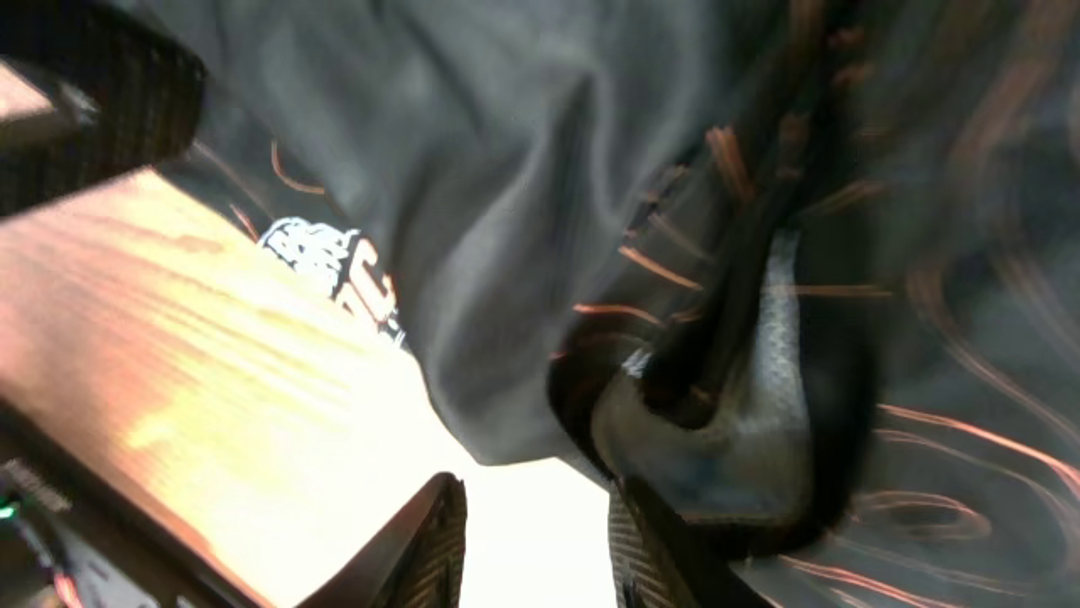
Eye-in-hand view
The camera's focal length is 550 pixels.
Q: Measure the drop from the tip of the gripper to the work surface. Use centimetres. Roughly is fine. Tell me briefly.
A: I'd estimate 6 centimeters.
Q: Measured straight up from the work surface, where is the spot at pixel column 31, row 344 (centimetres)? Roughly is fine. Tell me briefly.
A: Its height is 0 centimeters.
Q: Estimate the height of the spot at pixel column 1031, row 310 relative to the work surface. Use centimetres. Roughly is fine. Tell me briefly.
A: It's 2 centimeters up.
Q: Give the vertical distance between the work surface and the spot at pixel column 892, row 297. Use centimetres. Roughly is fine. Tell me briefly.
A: It's 2 centimeters up.
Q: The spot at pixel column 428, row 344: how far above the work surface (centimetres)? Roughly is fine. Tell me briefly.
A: Its height is 3 centimeters.
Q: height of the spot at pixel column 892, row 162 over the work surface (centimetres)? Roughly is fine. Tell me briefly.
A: Its height is 2 centimeters.
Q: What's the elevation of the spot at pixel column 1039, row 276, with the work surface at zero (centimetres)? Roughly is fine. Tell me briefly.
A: It's 2 centimeters up.
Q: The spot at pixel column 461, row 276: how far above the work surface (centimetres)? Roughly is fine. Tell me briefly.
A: It's 3 centimeters up.
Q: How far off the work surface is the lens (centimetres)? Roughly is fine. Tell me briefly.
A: It's 13 centimeters up.
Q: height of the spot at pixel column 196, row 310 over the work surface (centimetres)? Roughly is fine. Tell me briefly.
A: It's 0 centimeters up.
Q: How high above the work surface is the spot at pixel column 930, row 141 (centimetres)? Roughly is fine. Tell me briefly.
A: It's 2 centimeters up.
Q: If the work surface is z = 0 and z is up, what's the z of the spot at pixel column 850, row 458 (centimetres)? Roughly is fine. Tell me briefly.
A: Its height is 2 centimeters.
